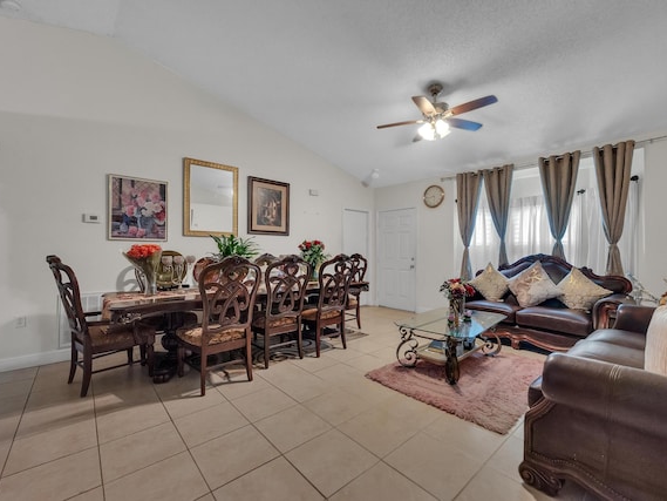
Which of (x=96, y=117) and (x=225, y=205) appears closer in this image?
(x=96, y=117)

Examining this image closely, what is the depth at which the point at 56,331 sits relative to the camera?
10.2ft

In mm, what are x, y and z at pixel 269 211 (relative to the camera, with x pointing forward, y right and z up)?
(4732, -1032, 617)

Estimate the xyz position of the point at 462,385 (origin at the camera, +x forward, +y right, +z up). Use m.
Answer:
(2.55, 1.10, -1.16)

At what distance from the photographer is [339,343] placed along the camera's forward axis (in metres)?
3.76

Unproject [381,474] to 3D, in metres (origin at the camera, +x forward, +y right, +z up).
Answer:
(1.57, 0.25, -1.19)

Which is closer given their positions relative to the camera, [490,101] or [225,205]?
[490,101]

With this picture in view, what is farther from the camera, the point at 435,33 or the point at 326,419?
the point at 435,33

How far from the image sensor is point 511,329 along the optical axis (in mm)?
3635

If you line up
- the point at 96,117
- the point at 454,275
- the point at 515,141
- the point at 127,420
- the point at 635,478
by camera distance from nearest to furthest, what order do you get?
the point at 635,478, the point at 127,420, the point at 96,117, the point at 515,141, the point at 454,275

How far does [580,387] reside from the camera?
1.33 m

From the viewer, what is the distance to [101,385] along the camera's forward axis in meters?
2.56

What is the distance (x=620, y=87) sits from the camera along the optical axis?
2854 millimetres

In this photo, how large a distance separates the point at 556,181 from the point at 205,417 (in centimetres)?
490

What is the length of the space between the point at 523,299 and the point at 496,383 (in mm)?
1681

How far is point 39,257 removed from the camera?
303 centimetres

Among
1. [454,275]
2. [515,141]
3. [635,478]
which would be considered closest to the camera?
[635,478]

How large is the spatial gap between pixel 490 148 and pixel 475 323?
2.61 metres

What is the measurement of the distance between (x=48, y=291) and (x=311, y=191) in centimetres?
370

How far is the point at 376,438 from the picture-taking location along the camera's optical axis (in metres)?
1.87

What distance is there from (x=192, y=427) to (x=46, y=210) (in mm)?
2792

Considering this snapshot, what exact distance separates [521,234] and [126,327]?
5235 millimetres

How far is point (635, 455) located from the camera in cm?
125
